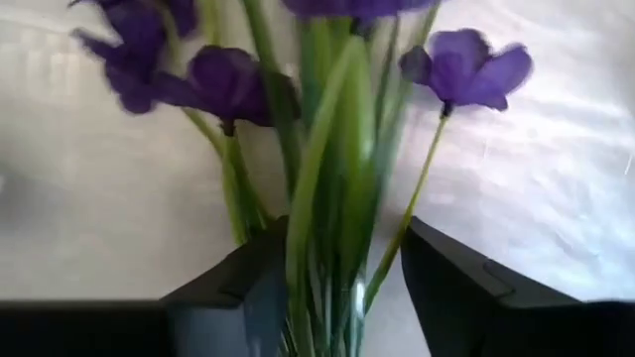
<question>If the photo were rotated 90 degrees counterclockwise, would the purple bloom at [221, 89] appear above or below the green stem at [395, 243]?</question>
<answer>Below.</answer>
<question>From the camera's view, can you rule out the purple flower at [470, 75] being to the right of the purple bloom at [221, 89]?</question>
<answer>No.</answer>
